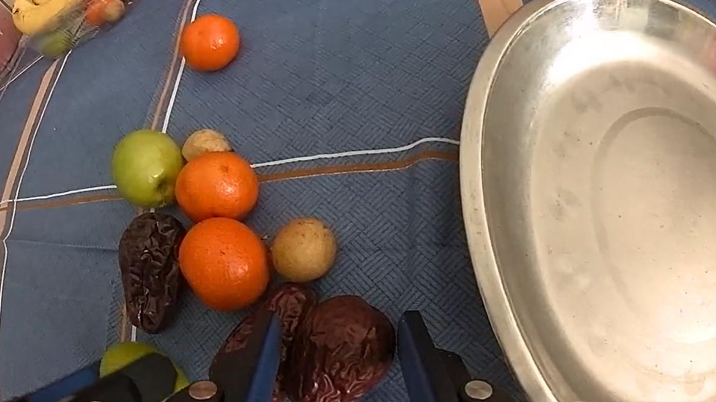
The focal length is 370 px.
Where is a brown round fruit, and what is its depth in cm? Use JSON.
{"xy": [304, 248], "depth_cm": 13.1}
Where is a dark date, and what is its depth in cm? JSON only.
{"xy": [151, 269], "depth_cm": 14.6}
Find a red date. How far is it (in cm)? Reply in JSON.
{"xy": [340, 354], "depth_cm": 10.9}
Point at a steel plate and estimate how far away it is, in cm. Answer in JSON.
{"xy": [638, 234], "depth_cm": 11.5}
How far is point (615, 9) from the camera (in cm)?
11.8
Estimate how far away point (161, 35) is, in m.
0.232
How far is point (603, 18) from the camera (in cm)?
12.2
